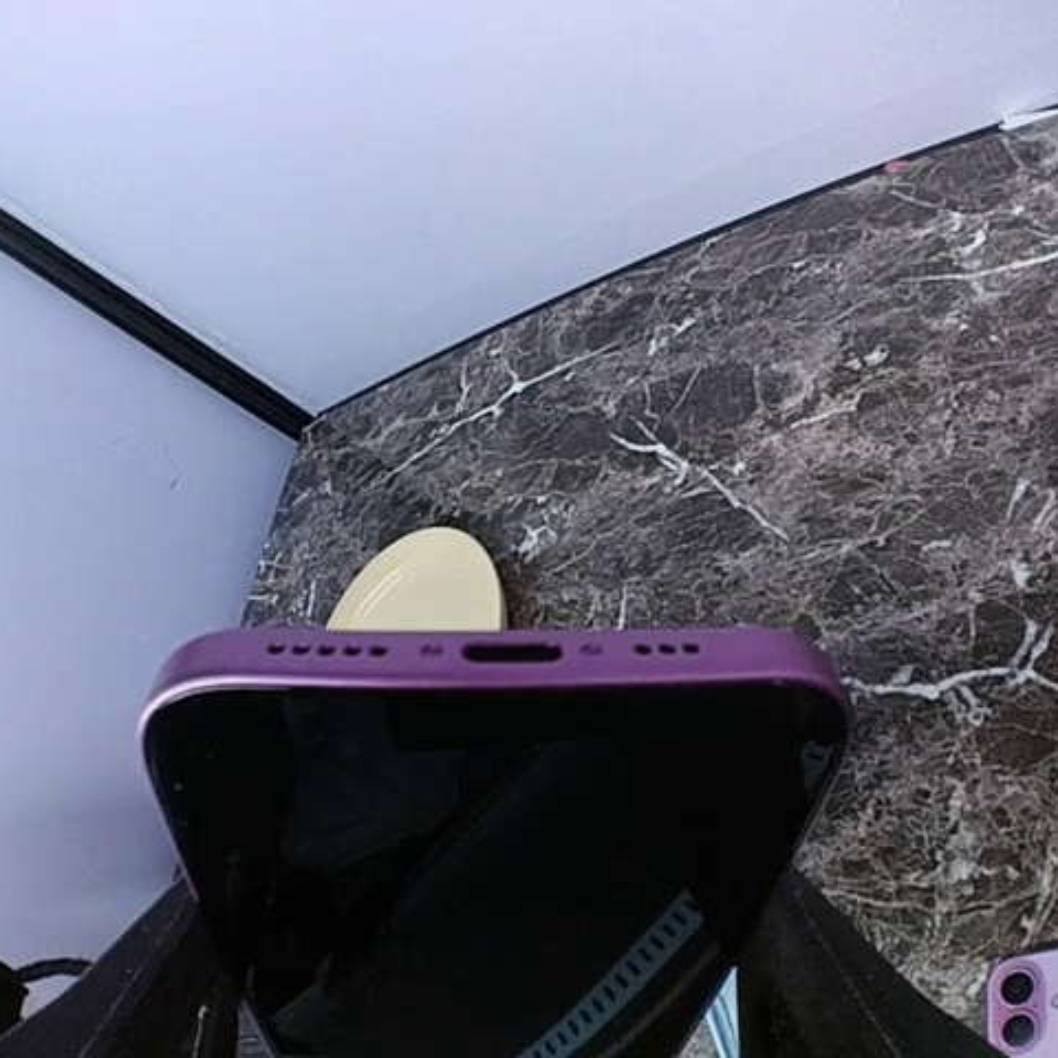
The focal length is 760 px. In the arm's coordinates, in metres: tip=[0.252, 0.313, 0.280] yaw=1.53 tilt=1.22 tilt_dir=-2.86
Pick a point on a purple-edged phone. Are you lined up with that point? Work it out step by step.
Purple-edged phone: pixel (512, 843)
Going straight down, the gripper lands at: (487, 913)
Offset right in the picture ≈ 0.020 m
Offset up in the picture ≈ 0.004 m
Picture right, in the arm's axes = (cos(yaw), sin(yaw)) = (cos(1.53), sin(1.53)) = (0.041, 0.999)
Picture up, in the arm's axes = (-sin(yaw), cos(yaw)) = (-0.999, 0.041)
Move = offset right · picture right + offset up · picture up = 0.020 · (0.041, 0.999) + 0.004 · (-0.999, 0.041) = (-0.003, 0.020) m
Goal = tip + move = (0.252, 0.313) + (-0.003, 0.020) = (0.249, 0.333) m
Length of the move = √((-0.003)² + 0.020²) = 0.02022 m
Lined up (within 0.02 m)? 0.02022 ≥ 0.02, so no
